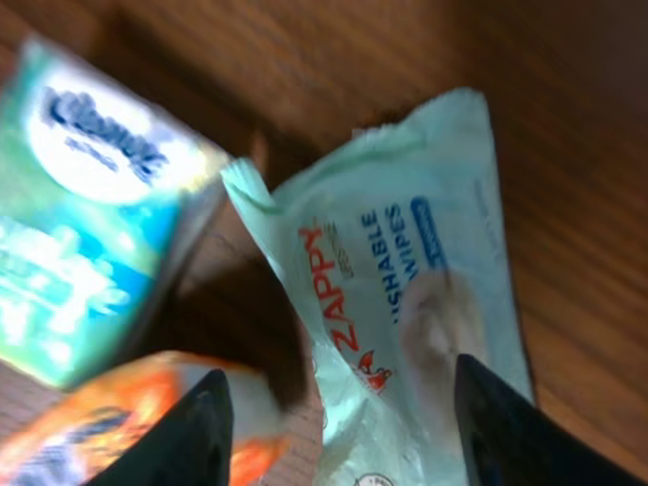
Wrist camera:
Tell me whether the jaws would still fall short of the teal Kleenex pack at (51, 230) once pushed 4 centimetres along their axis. No
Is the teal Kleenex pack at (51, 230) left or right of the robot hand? Left
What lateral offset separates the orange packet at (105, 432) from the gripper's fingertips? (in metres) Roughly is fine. Left 0.05 metres
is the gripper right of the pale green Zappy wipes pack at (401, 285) No
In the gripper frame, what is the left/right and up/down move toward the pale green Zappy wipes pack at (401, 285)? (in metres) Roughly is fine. Right 0.02 metres, then up 0.02 metres
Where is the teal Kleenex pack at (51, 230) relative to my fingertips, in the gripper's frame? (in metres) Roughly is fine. Left 0.06 metres, then up 0.03 metres, then forward 0.02 metres
